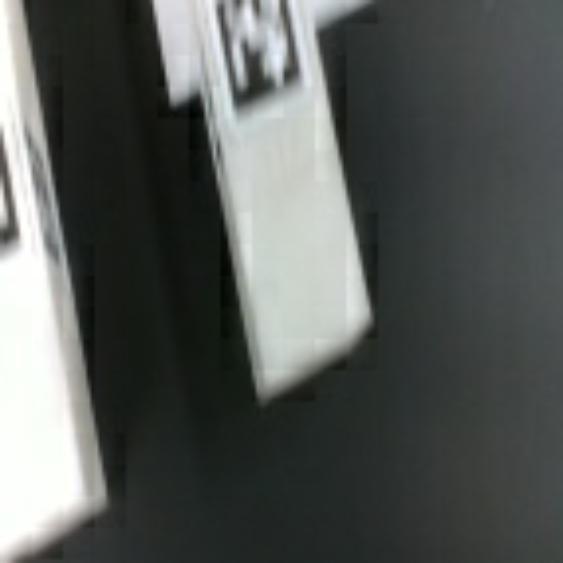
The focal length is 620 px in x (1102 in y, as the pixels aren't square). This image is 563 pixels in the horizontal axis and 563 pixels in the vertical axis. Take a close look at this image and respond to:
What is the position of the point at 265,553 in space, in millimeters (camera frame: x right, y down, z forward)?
(-5, 47, 188)

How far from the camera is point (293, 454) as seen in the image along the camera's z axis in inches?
7.57

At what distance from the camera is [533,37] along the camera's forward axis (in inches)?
8.41

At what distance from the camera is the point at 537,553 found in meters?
0.195

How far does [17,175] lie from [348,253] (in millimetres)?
91

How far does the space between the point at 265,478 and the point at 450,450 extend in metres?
0.058

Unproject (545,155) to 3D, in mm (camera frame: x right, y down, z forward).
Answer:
(87, -23, 210)

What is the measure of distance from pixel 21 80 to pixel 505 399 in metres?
0.157

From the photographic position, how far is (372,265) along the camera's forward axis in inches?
7.91

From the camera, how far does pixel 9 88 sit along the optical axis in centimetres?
16.8

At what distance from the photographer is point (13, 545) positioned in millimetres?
158

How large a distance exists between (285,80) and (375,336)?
0.056 meters

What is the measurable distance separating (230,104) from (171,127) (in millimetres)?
35

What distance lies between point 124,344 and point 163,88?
4.8 cm

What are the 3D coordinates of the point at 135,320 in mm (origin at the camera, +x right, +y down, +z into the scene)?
(-46, 7, 192)

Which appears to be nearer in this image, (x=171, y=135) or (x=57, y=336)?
(x=57, y=336)

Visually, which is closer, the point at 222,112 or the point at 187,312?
the point at 222,112

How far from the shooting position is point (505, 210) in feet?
0.678

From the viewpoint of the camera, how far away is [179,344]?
19.3 centimetres

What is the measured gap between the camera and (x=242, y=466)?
7.49 inches

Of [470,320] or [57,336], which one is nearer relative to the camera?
[57,336]
